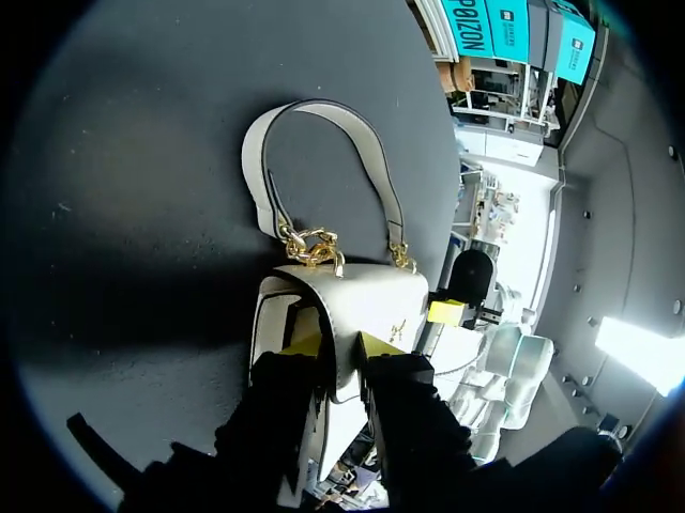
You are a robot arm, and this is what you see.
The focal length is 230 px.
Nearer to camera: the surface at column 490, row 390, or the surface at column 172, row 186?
surface at column 172, row 186
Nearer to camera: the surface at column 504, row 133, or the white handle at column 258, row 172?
white handle at column 258, row 172
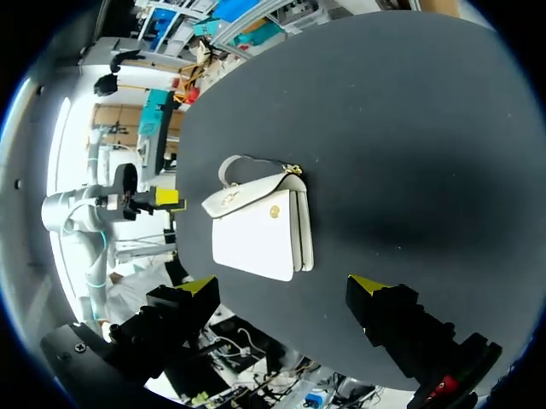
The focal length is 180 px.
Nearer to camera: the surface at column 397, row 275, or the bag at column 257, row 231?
surface at column 397, row 275
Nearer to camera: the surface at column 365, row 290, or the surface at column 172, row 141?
surface at column 365, row 290
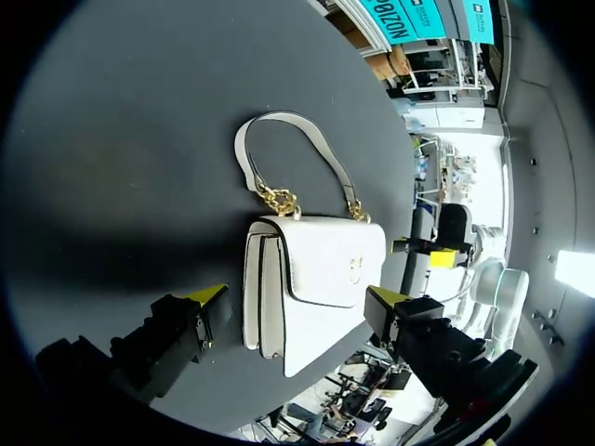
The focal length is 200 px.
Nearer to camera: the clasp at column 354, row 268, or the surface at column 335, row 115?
clasp at column 354, row 268
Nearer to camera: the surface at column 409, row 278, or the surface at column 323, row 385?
surface at column 409, row 278
